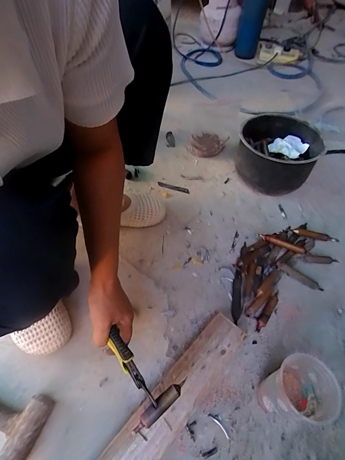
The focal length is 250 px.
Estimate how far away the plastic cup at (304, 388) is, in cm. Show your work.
Edge pixels: (257, 389), (341, 389)
Actual size ≈ 14.0 cm
Apparent size = 341 - 257 = 84 px
Depth = focal length × actual size / apparent size = 250 × 14.0 / 84 = 41.7 cm
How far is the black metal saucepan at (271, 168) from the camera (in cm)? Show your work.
Edge pixels: (236, 152), (325, 152)
Actual size ≈ 26.7 cm
Apparent size = 325 - 236 = 89 px
Depth = focal length × actual size / apparent size = 250 × 26.7 / 89 = 75.0 cm
